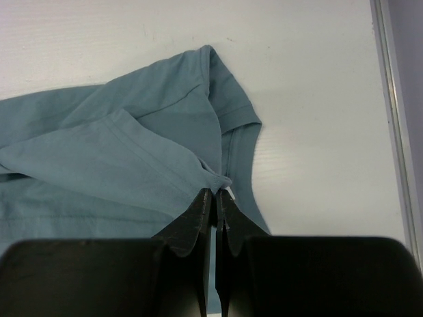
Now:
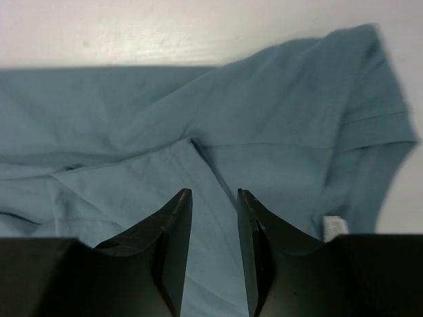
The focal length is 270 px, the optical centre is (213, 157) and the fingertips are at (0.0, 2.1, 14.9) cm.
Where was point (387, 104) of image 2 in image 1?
[239, 101]
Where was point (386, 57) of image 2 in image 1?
[232, 72]
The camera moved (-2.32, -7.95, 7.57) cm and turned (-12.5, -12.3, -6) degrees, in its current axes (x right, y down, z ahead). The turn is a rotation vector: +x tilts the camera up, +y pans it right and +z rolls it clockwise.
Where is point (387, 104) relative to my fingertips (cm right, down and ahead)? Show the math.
In image 1: (239, 101)
Lens distortion: small
Corrected for the turn = (239, 101) rotated by (12.5, 12.3, 6) degrees = (314, 38)
Shift in x = 314 - 387 = -73 px
Pixels from centre = 314 - 213 = 101 px
Depth = (focal length * move right - pixels from centre * move ahead) / shift = (270 * (-2.32) - 101 * 7.57) / (-73) = (-626.4 - 764.57) / (-73) = -1390.97 / (-73) = 19.1 cm
Right of the camera ≈ 12.5 cm
Down from the camera ≈ -3.8 cm
Offset = (right, down, depth) - fingertips = (12.5, -3.8, 19.1) - (0.0, 2.1, 14.9) = (12.5, -5.9, 4.2) cm
Between the fingers? no
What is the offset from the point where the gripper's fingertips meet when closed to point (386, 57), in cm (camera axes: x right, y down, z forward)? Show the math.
In image 1: (232, 72)
Lens distortion: small
Corrected for the turn = (232, 72) rotated by (12.5, 12.3, 6) degrees = (311, 2)
Shift in x = 311 - 386 = -75 px
Pixels from centre = 311 - 213 = 98 px
Depth = (focal length * move right - pixels from centre * move ahead) / shift = (270 * (-2.32) - 98 * 7.57) / (-75) = (-626.4 - 741.86) / (-75) = -1368.26 / (-75) = 18.2 cm
Right of the camera ≈ 11.8 cm
Down from the camera ≈ -6.9 cm
Offset = (right, down, depth) - fingertips = (11.8, -6.9, 18.2) - (0.0, 2.1, 14.9) = (11.8, -9.0, 3.3) cm
Between the fingers? no
